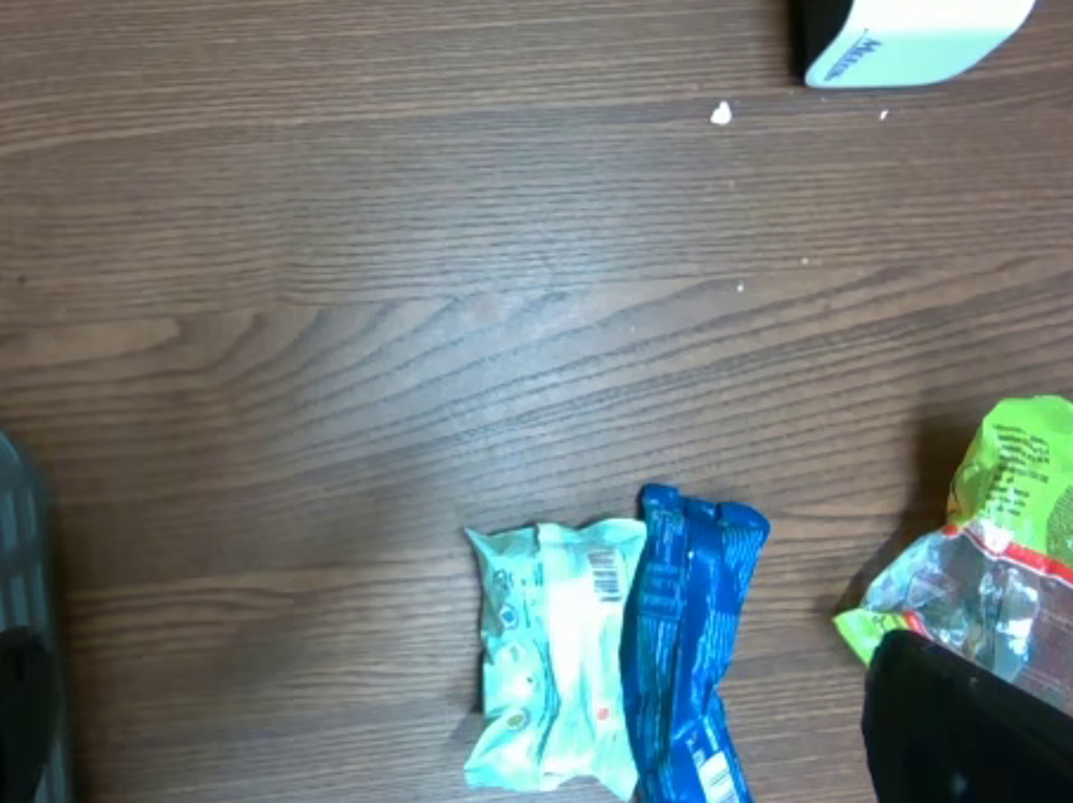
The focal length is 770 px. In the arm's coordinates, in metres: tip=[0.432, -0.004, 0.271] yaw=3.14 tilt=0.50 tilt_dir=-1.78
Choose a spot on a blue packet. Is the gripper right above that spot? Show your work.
Blue packet: at (707, 538)
Going straight down, the gripper lands at: (379, 490)
Error right in the image ≈ 0.153 m
Error up in the image ≈ -0.021 m
Image right, in the arm's axes = (cos(yaw), sin(yaw)) = (cos(3.14), sin(3.14)) = (-1.000, 0.002)
Image up, in the arm's axes = (-sin(yaw), cos(yaw)) = (-0.002, -1.000)
Move = error right · image right + error up · image up = 0.153 · (-1.000, 0.002) + (-0.021) · (-0.002, -1.000) = (-0.153, 0.021) m
Goal = tip + move = (0.432, -0.004) + (-0.153, 0.021) = (0.279, 0.017) m
Distance to move = √((-0.153)² + 0.021²) = 0.154 m
Lined up (within 0.02 m)? 0.154 ≥ 0.02, so no
